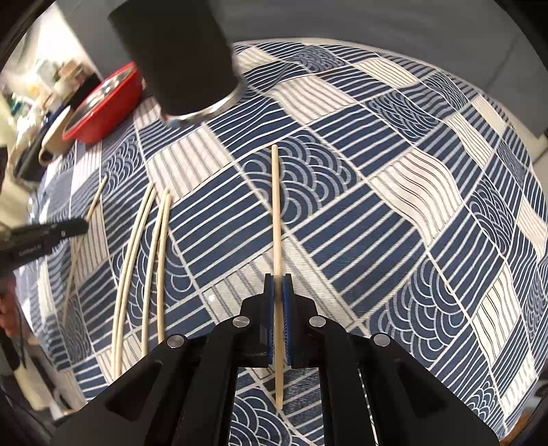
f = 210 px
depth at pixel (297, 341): 7 centimeters
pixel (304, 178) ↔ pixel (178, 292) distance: 13 centimeters
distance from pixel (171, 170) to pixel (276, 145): 10 centimeters
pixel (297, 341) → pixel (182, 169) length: 17 centimeters
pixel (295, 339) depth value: 7 centimeters
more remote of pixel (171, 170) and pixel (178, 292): Pixel (171, 170)
